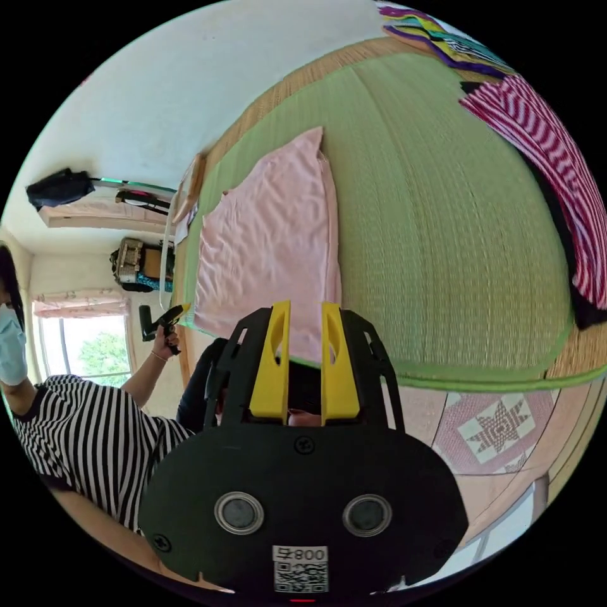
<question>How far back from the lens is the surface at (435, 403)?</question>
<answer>53.6 cm</answer>
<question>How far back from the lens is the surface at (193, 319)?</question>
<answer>64.5 cm</answer>
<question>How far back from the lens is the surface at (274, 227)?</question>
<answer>31.7 cm</answer>
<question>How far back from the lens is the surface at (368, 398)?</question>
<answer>6.3 cm</answer>
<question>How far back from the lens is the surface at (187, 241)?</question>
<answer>78.0 cm</answer>
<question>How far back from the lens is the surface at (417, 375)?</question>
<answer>16.9 cm</answer>
